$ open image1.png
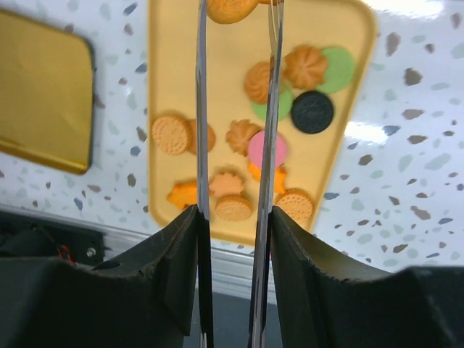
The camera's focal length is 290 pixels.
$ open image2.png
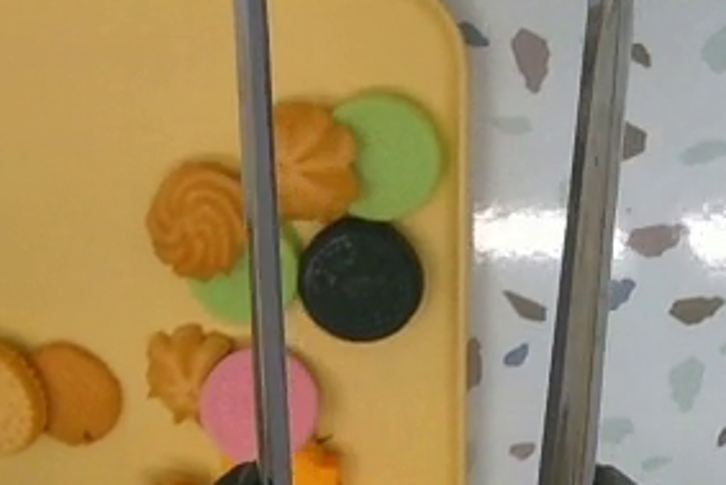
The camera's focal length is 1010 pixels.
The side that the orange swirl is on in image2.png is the left.
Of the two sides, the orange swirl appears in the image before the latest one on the right.
